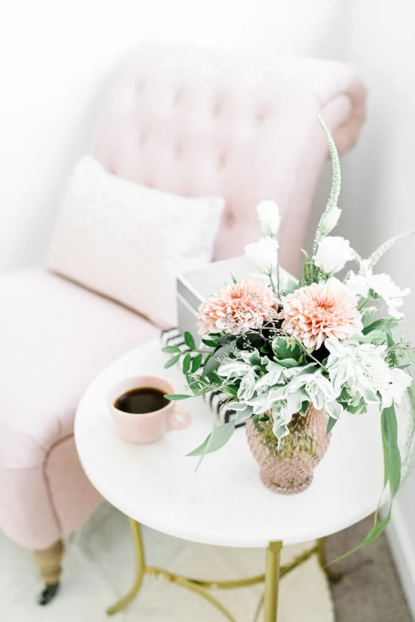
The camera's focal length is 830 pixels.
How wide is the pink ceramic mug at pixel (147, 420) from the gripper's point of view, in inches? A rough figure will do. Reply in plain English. The physical width of the pink ceramic mug at pixel (147, 420) comes out to 5 in.
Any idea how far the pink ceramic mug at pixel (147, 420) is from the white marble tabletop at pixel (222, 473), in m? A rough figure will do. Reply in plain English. The Euclidean distance from the pink ceramic mug at pixel (147, 420) to the white marble tabletop at pixel (222, 473) measures 0.13 m.
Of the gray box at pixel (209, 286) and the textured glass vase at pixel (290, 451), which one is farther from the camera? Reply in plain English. Comparing the textured glass vase at pixel (290, 451) with the gray box at pixel (209, 286), the object at greater depth is the gray box.
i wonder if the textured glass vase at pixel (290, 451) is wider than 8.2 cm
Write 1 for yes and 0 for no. 1
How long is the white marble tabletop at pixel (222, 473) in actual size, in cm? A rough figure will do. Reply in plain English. The true length of the white marble tabletop at pixel (222, 473), not its pixel size, is 43 cm.
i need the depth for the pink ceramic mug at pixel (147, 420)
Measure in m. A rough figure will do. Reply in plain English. The depth of the pink ceramic mug at pixel (147, 420) is 1.17 m.
